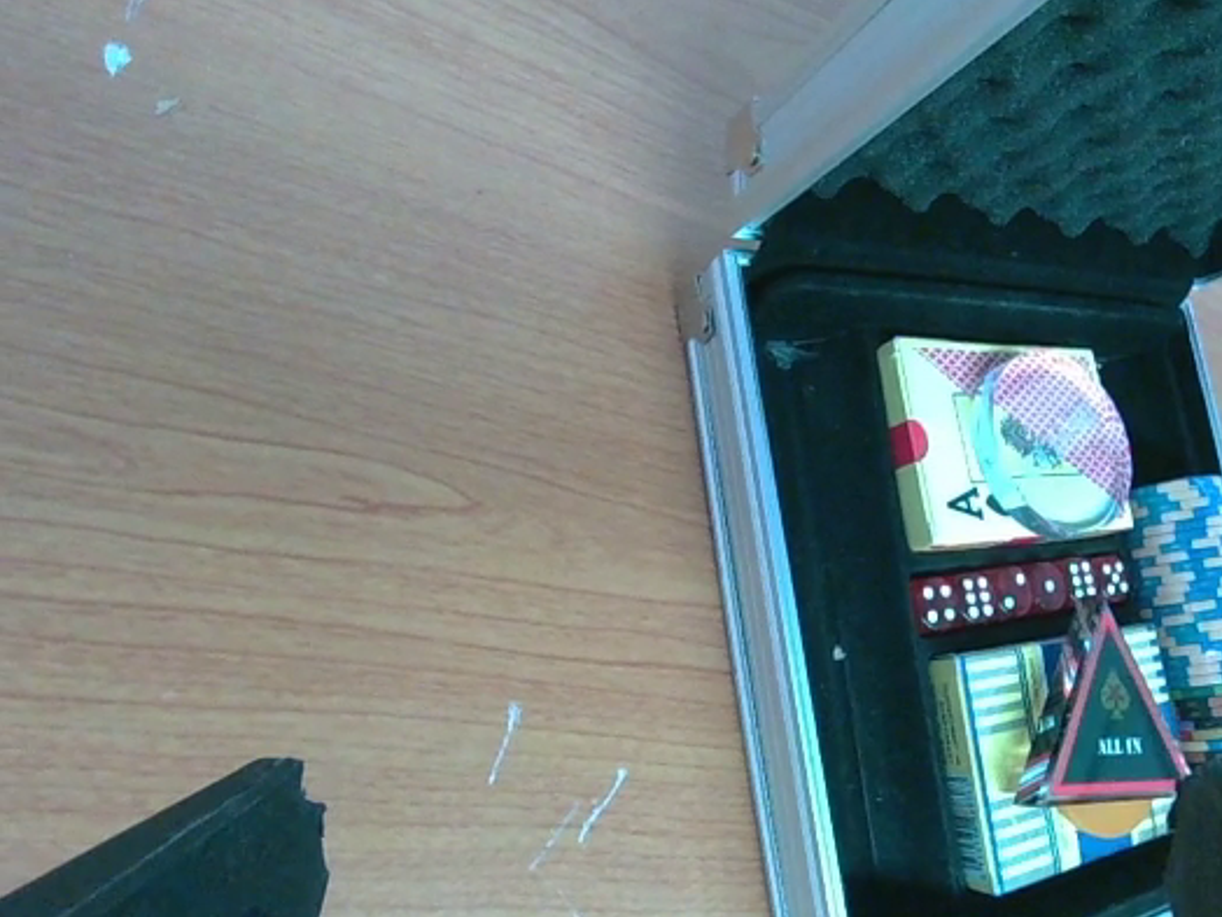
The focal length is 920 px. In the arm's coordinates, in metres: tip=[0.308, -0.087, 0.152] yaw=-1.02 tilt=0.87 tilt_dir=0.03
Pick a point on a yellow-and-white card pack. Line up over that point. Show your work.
Yellow-and-white card pack: at (943, 493)
Going straight down, the gripper lands at: (443, 785)
Error right in the image ≈ 0.130 m
Error up in the image ≈ 0.082 m
Image right, in the arm's axes = (cos(yaw), sin(yaw)) = (cos(-1.02), sin(-1.02)) = (0.523, -0.852)
Image up, in the arm's axes = (-sin(yaw), cos(yaw)) = (0.852, 0.523)
Move = error right * image right + error up * image up = 0.130 * (0.523, -0.852) + 0.082 * (0.852, 0.523) = (0.138, -0.068) m
New position = tip + move = (0.308, -0.087) + (0.138, -0.068) = (0.446, -0.155) m
Length of the move = sqrt(0.138^2 + (-0.068)^2) = 0.154 m
Lined up to begin with (within 0.02 m)? 0.154 >= 0.02, so no
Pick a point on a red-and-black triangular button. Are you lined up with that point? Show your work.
Red-and-black triangular button: at (1108, 719)
Going straight down, the gripper lands at: (443, 785)
Error right in the image ≈ 0.178 m
Error up in the image ≈ 0.018 m
Image right, in the arm's axes = (cos(yaw), sin(yaw)) = (cos(-1.02), sin(-1.02)) = (0.523, -0.852)
Image up, in the arm's axes = (-sin(yaw), cos(yaw)) = (0.852, 0.523)
Move = error right * image right + error up * image up = 0.178 * (0.523, -0.852) + 0.018 * (0.852, 0.523) = (0.108, -0.142) m
New position = tip + move = (0.308, -0.087) + (0.108, -0.142) = (0.416, -0.229) m
Length of the move = sqrt(0.108^2 + (-0.142)^2) = 0.178 m
Lined up (within 0.02 m)? 0.178 >= 0.02, so no
